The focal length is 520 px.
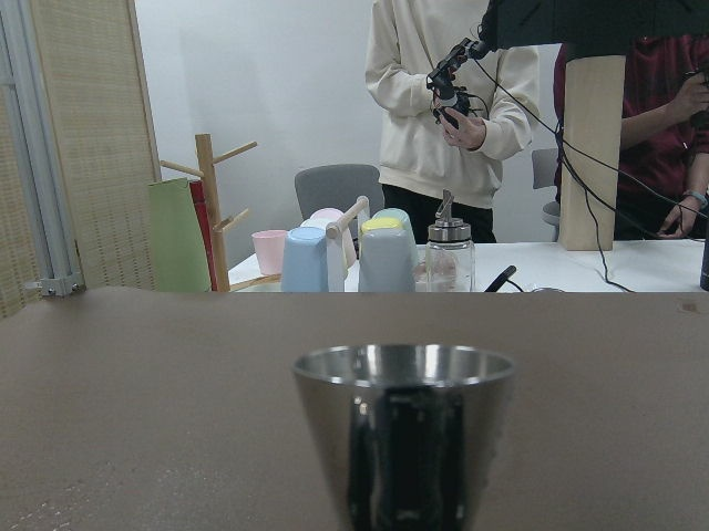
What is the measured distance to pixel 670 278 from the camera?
909 millimetres

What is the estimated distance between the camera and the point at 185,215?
25.99 inches

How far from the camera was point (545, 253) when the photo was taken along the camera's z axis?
3.648 ft

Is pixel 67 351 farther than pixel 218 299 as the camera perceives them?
No

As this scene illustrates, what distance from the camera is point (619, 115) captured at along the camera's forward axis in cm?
103.6

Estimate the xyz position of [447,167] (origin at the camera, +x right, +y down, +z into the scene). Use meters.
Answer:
(0.272, -0.299, 1.526)

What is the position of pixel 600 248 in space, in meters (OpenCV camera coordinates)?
(0.528, -0.043, 1.107)

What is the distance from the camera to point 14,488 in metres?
0.288

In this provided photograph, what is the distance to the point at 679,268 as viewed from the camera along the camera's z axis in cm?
96.2

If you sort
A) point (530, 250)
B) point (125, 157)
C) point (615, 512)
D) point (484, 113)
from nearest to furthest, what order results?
point (615, 512) < point (530, 250) < point (484, 113) < point (125, 157)

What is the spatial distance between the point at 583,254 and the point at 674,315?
64.3 cm

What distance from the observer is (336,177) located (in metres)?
2.177

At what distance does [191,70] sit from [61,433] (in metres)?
2.371

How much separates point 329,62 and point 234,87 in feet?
1.517

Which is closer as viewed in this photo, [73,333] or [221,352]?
[221,352]

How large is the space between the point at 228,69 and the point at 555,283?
1.980 metres

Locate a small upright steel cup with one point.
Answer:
(404, 431)

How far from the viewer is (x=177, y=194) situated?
649mm
